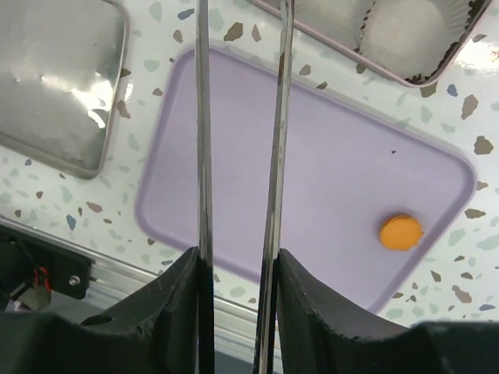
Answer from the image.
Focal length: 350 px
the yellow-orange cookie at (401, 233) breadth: 40 millimeters.
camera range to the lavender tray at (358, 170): 339 millimeters.
